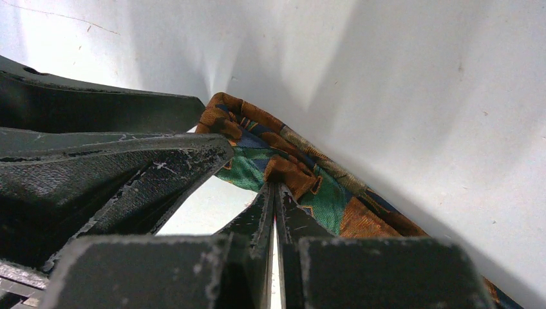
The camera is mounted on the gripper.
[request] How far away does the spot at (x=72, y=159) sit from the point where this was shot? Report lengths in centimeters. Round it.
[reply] That's 9 centimeters.
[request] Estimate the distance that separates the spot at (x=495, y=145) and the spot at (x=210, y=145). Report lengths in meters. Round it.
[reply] About 0.12 meters.
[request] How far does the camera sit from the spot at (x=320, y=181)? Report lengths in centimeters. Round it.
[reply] Approximately 14 centimeters.
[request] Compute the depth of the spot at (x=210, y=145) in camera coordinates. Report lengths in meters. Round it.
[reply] Somewhere near 0.12 meters.
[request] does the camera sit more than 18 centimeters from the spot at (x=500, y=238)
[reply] no
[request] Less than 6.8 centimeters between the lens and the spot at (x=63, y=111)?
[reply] no
